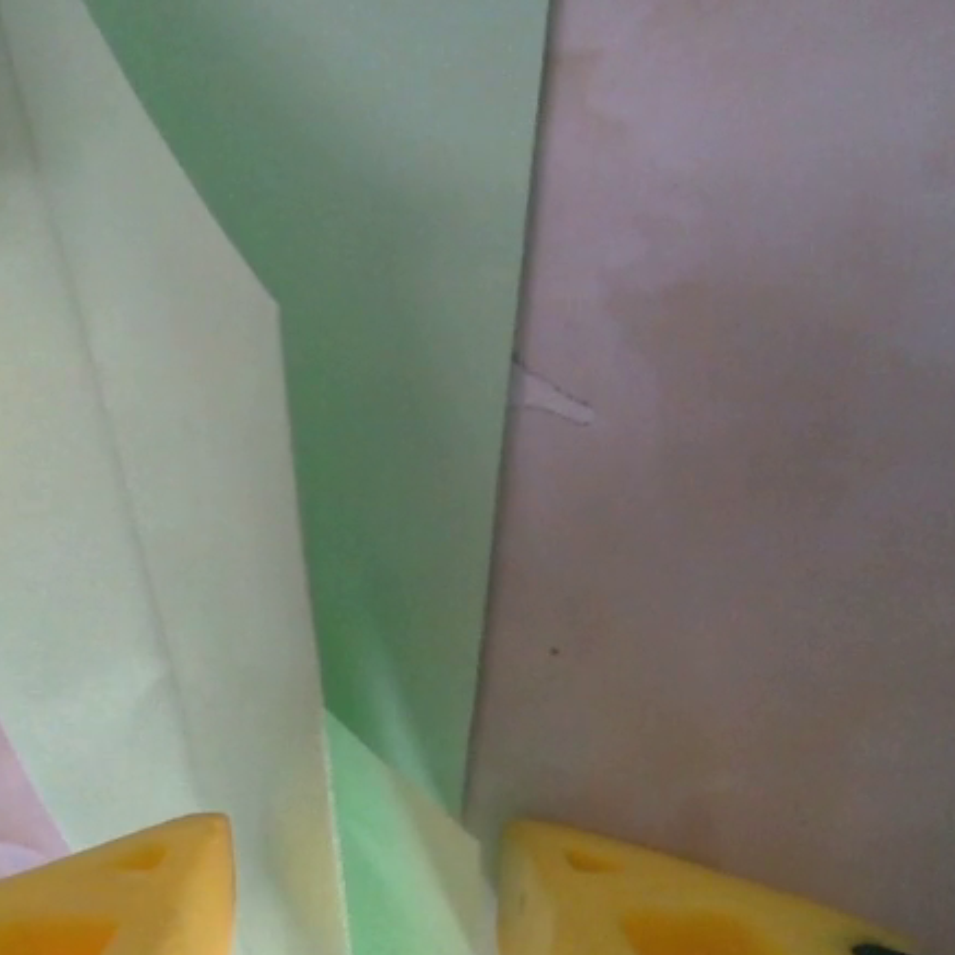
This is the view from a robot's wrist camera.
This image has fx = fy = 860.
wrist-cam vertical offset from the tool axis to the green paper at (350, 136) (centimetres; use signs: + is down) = -7.1
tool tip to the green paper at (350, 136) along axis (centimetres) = 3.3
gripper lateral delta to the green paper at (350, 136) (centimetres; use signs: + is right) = -0.2
